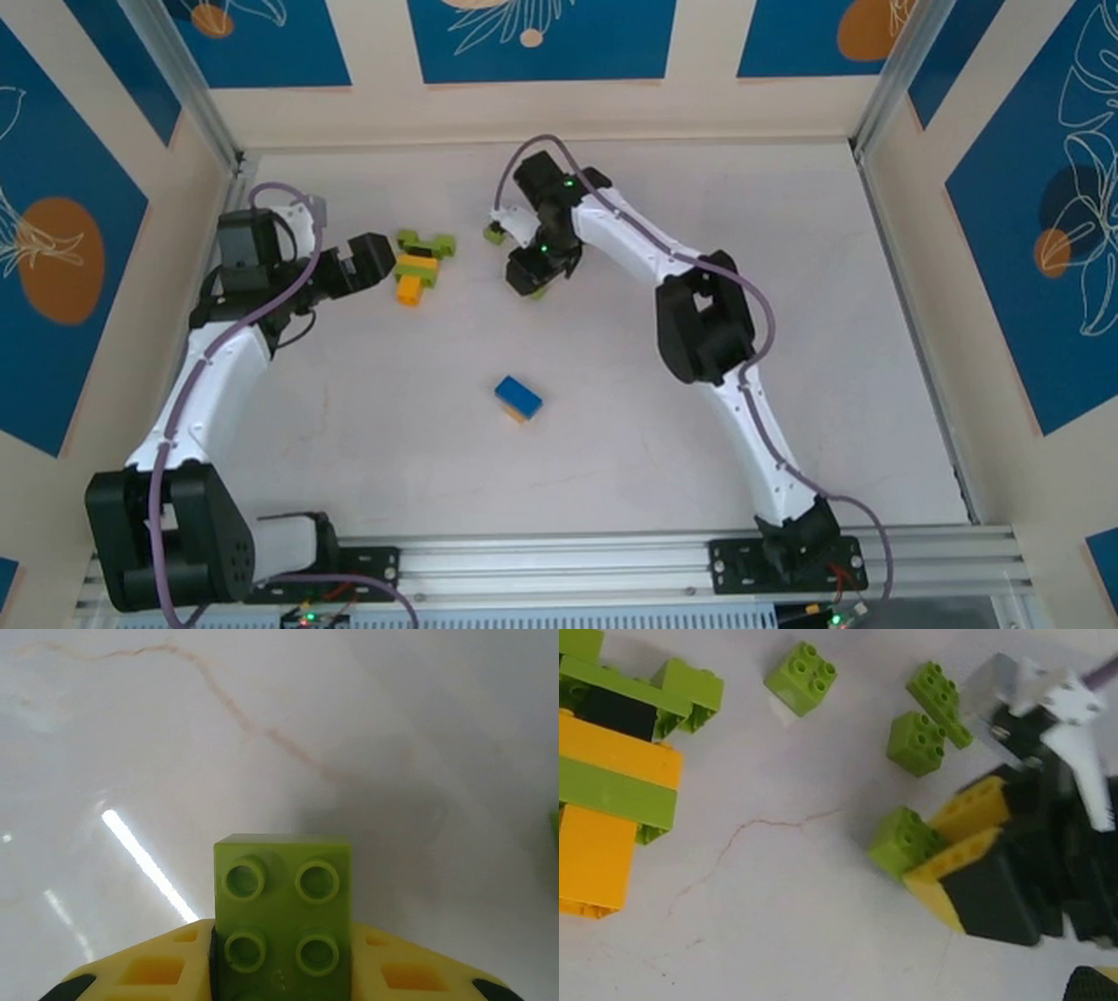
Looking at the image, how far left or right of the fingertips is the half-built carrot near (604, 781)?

Left 6.6 centimetres

